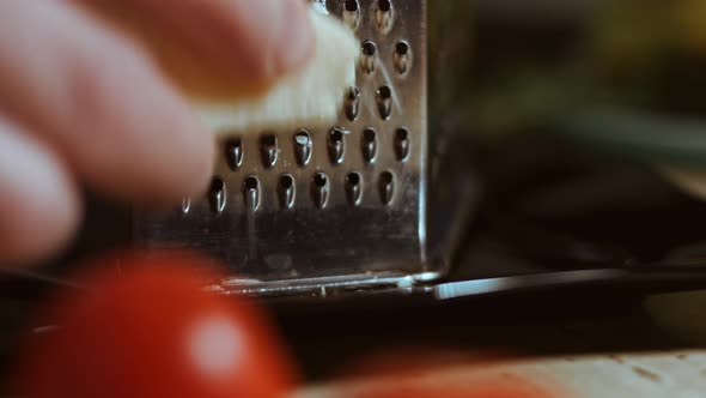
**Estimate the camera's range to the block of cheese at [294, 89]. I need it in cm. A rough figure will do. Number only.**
28

